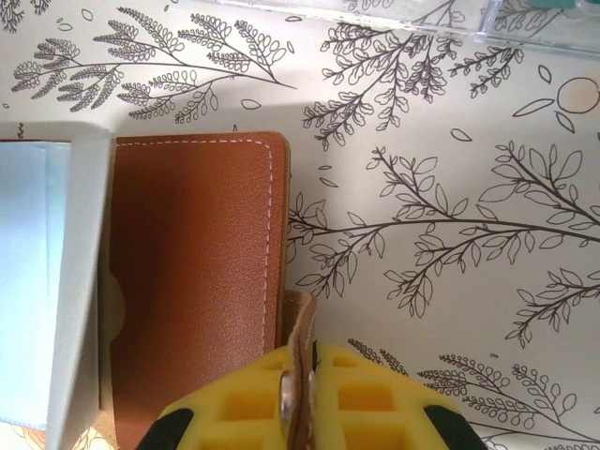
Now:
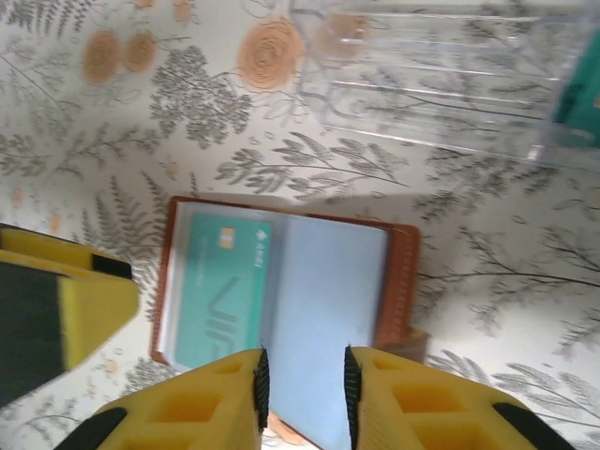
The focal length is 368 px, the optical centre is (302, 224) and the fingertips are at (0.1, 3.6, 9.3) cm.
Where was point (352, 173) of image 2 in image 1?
[212, 71]
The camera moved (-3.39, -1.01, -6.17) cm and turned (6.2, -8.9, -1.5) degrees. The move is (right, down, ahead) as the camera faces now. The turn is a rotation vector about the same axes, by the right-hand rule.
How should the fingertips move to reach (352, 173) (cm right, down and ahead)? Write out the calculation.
In image 1: (212, 71)
Lens distortion: small
Corrected for the turn = (212, 71) rotated by (-6.2, 8.9, 1.5) degrees = (276, 118)
Parallax in x = 276 - 352 = -76 px
Pixels from centre = 276 - 302 = -26 px
Depth = (focal length × move right - pixels from centre × move ahead) / parallax = (368 × (-3.39) - (-26) × (-6.17)) / (-76) = (-1247.52 - 160.42) / (-76) = -1407.94 / (-76) = 18.5 cm
Right of the camera = (x - centre x) × depth / focal length = (352 - 302) × 18.5 / 368 = 2.5 cm
Down from the camera = (y - centre y) × depth / focal length = (173 - 224) × 18.5 / 368 = -2.6 cm
Offset = (right, down, depth) - fingertips = (2.5, -2.6, 18.5) - (0.1, 3.6, 9.3) = (2.4, -6.2, 9.2) cm
Would closing now pinch that exact spot? no
